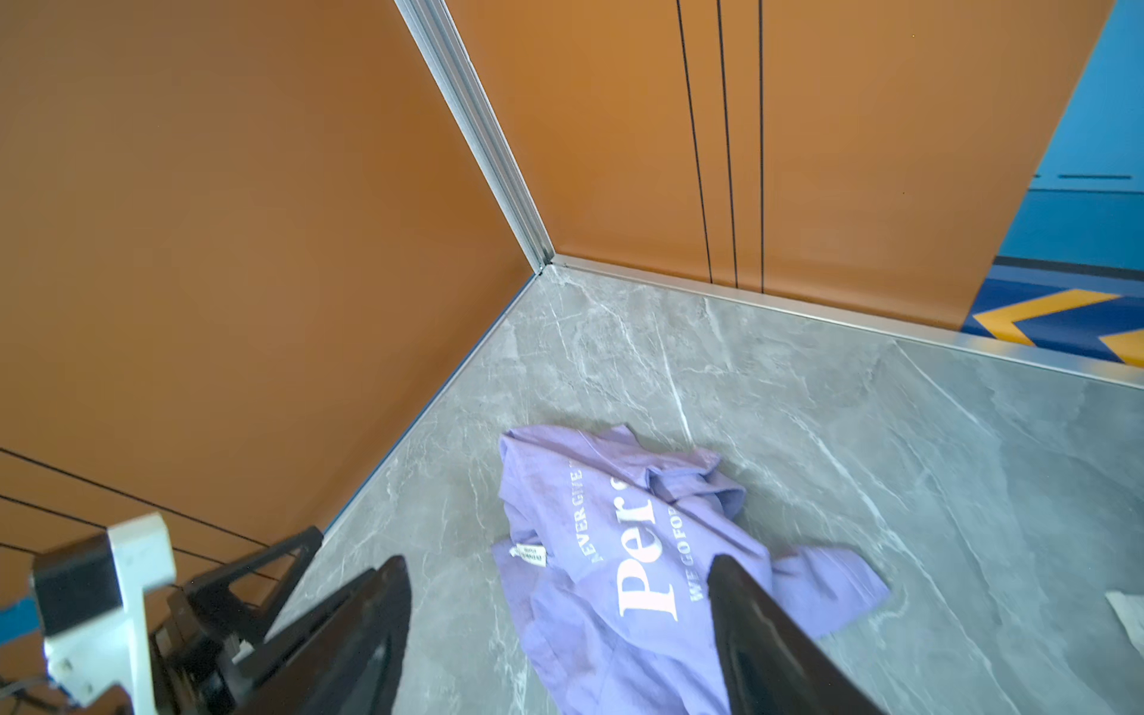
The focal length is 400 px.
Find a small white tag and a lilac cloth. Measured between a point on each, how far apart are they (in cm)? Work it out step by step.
Small white tag: at (534, 555), depth ≈ 39.8 cm
Lilac cloth: at (586, 487), depth ≈ 38.0 cm
Difference in the image plane ≈ 8.5 cm
Depth difference = 39.8 - 38.0 = 1.8 cm
Distance = sqrt(difference in the image plane^2 + depth difference^2) = sqrt(8.5^2 + 1.8^2) = 8.7 cm
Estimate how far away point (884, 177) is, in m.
0.37
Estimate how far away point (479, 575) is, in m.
0.45
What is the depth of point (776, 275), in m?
0.52
